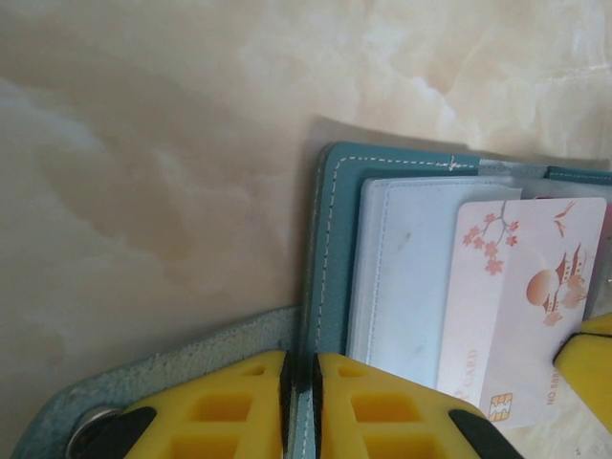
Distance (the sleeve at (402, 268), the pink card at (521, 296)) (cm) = 5.1
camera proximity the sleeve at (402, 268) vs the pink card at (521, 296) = sleeve
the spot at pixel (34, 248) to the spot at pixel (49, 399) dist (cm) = 2.8
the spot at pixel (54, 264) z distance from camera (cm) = 6.5
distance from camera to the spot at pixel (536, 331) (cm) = 12.6
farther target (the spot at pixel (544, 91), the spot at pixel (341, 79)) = spot at pixel (544, 91)
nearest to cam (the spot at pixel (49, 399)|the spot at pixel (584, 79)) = spot at pixel (49, 399)
